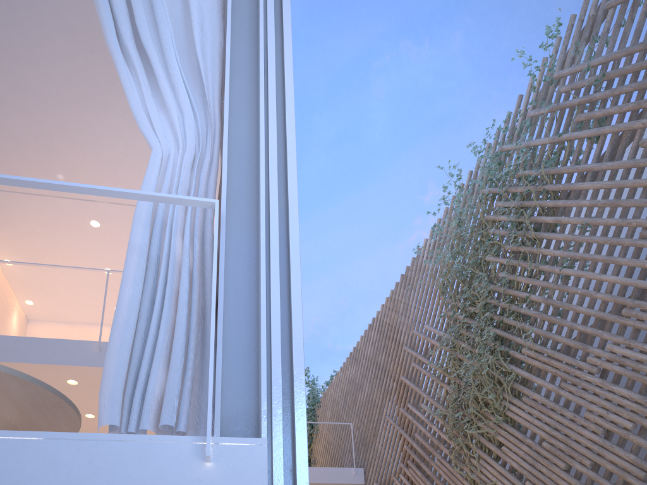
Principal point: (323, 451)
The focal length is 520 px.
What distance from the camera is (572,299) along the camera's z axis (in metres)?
2.66

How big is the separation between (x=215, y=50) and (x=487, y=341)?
2204 millimetres

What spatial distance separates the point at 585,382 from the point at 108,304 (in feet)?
11.6

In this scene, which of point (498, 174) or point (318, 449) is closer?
point (498, 174)

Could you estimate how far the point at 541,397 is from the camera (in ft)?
8.93

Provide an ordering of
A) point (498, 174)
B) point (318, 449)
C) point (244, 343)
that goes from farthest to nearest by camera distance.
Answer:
point (318, 449), point (498, 174), point (244, 343)

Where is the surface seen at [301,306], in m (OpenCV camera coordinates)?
(-0.04, -0.28, 1.00)

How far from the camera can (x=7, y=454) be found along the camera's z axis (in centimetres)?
80

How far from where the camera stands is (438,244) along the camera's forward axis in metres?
4.05

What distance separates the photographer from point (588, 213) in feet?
8.46

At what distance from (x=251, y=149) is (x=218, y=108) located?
7.9 inches

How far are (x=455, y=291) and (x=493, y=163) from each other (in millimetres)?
794

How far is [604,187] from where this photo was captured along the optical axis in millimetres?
2413

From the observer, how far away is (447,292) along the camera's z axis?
12.5 feet

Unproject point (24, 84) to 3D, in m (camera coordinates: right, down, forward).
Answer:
(-1.48, -1.82, 2.57)

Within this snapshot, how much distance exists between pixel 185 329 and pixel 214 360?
0.28 feet

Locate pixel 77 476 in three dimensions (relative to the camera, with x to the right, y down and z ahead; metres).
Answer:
(-0.38, 0.04, 0.80)

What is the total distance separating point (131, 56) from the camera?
4.28ft

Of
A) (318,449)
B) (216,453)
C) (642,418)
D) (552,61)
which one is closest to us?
(216,453)

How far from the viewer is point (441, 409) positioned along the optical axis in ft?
12.1

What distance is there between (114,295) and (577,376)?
3386mm

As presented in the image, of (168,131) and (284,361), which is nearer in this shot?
(284,361)

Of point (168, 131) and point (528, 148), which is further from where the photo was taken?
point (528, 148)
